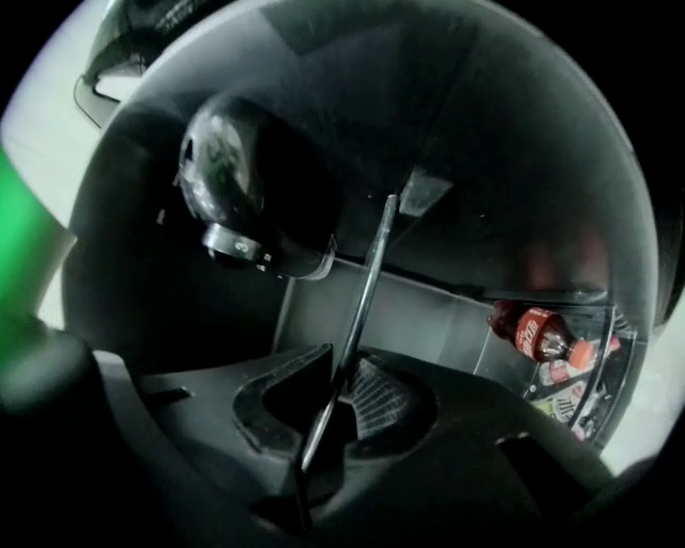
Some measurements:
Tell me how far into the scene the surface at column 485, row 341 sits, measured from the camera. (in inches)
9.1 inches
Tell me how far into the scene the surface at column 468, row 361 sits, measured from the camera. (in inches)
9.8 inches
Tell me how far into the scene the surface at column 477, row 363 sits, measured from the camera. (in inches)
9.1 inches
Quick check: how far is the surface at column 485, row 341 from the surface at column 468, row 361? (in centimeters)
5.2 centimeters
